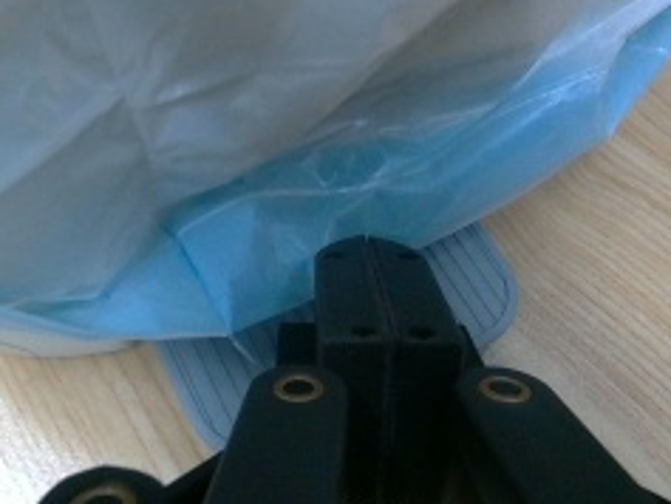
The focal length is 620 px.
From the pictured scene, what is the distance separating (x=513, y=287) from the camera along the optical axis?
13.9 cm

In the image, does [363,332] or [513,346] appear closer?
[363,332]

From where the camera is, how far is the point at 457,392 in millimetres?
72

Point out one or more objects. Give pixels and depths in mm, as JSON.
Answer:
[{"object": "ribbed grey pedal", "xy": [488, 295], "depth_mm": 136}, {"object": "pale blue-white plastic bag", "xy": [168, 109], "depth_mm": 62}]

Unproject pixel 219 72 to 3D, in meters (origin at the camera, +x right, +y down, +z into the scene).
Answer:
(-0.012, -0.018, 0.061)

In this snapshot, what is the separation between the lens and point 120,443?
4.58 inches

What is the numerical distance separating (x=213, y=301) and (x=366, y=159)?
0.100 ft

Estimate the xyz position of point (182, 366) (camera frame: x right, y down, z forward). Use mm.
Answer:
(-31, 23, 123)

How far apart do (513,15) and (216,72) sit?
4.3 cm

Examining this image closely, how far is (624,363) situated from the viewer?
130 mm

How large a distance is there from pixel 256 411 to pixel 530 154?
0.200ft

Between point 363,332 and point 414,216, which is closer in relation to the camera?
point 363,332

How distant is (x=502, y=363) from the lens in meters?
0.129

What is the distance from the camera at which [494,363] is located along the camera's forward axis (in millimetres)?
129

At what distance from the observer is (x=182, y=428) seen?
11.9 cm

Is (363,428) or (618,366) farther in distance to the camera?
(618,366)

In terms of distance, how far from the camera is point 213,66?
0.198ft

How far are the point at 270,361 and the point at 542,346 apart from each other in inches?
2.39
